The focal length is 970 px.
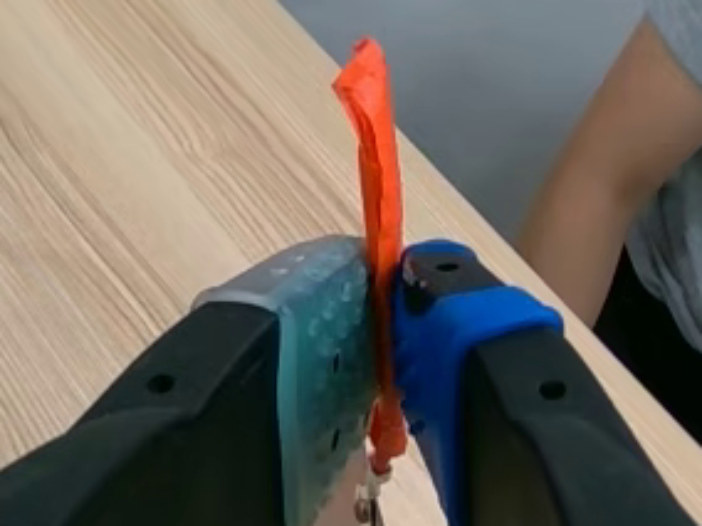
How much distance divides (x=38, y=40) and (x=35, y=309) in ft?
0.640

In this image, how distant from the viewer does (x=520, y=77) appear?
3.466ft

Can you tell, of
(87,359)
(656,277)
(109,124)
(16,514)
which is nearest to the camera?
(16,514)

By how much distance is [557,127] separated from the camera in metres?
1.103

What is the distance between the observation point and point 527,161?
1.147m

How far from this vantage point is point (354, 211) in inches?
22.60

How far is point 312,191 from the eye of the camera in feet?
1.891

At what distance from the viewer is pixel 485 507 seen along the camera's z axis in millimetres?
99

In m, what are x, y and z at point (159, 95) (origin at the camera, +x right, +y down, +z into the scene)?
(-0.112, -0.100, 0.593)

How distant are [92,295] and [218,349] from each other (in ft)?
1.353

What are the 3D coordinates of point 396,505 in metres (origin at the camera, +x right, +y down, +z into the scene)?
(0.022, 0.115, 0.459)

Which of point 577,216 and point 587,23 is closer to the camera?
point 577,216

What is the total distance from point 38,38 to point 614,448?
577 millimetres

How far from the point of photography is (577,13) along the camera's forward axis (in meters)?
0.989

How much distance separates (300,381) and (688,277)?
2.312ft

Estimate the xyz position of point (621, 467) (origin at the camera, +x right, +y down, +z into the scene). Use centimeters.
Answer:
(2.2, 1.7, 7.7)

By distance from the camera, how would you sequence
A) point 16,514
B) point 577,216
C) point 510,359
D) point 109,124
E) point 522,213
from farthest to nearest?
point 522,213, point 577,216, point 109,124, point 510,359, point 16,514

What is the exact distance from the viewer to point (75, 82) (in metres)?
0.583

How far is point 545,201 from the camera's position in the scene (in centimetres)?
74.0

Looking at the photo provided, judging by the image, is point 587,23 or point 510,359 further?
point 587,23

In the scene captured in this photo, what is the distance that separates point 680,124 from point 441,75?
1.369ft

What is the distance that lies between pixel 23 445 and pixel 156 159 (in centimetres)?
18.8

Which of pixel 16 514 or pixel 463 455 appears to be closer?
pixel 16 514
